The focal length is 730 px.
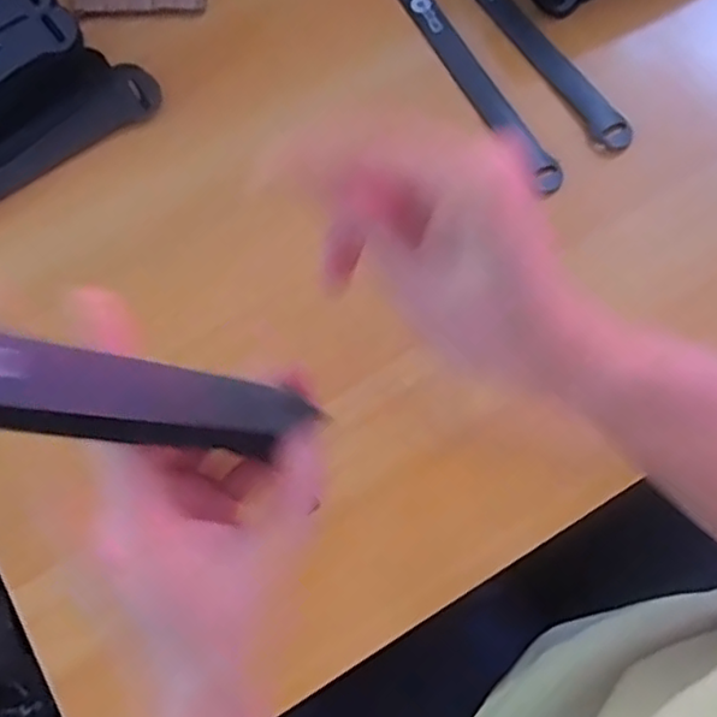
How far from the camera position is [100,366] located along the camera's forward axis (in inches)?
7.78

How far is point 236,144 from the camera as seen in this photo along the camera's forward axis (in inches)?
19.06

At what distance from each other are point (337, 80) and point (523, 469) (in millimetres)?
282

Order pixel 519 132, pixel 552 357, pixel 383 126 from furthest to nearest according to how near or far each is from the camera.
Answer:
pixel 519 132, pixel 552 357, pixel 383 126

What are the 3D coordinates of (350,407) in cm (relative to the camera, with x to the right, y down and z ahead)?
(-0.4, 2.7, 40.4)

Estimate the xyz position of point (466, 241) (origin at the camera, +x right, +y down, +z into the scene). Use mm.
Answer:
(34, -37, 231)

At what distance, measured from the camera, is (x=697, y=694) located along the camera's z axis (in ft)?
0.74

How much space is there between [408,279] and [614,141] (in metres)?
0.27

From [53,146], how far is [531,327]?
0.35 metres

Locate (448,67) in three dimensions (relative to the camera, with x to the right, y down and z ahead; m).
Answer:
(0.059, -0.189, 0.474)

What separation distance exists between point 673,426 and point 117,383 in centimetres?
22.1

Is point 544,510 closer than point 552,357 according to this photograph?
No

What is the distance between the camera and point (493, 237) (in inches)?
9.26

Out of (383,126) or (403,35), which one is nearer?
(383,126)

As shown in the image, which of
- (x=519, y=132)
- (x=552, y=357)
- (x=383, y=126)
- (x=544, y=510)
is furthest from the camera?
(x=519, y=132)

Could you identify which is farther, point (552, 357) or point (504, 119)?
point (504, 119)

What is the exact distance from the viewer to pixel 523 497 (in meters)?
0.39

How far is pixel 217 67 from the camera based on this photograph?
1.639 feet

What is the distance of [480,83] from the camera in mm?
467

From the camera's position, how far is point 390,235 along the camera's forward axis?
24.2 cm

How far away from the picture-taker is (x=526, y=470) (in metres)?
0.39

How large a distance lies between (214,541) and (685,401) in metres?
0.20

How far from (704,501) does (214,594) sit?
0.21 m
